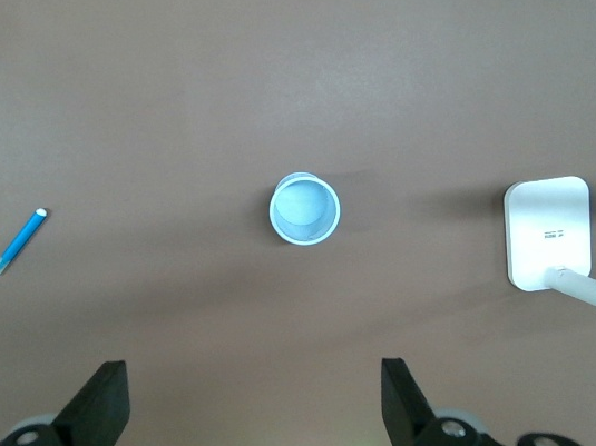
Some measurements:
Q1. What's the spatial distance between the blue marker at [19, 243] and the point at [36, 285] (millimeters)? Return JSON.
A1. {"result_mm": 73}

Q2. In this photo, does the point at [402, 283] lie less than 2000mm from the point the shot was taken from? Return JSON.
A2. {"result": true}

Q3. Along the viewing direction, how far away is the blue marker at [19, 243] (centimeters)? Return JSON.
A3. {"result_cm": 63.8}

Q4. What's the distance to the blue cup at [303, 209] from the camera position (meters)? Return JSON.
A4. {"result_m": 0.646}

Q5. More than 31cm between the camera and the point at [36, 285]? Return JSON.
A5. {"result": true}

